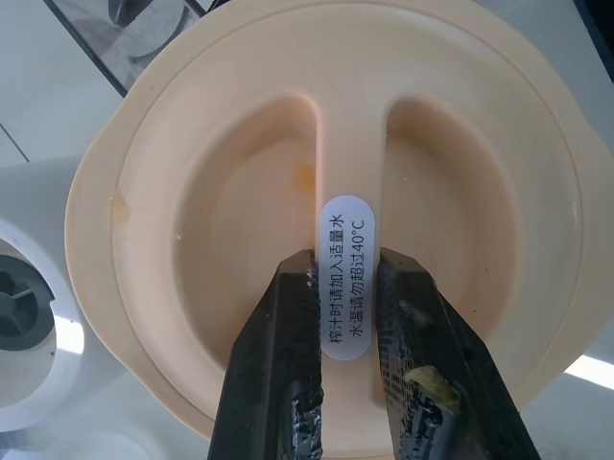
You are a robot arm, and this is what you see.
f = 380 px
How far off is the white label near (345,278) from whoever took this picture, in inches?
Roughly 3.6 in.
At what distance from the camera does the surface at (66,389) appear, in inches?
Roughly 5.9 in.
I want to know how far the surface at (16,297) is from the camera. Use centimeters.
Roughly 15.3 cm.
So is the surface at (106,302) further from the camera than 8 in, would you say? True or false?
False.
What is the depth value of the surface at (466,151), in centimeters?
Roughly 9.8 cm.
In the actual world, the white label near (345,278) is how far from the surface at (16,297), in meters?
Roughly 0.143 m.
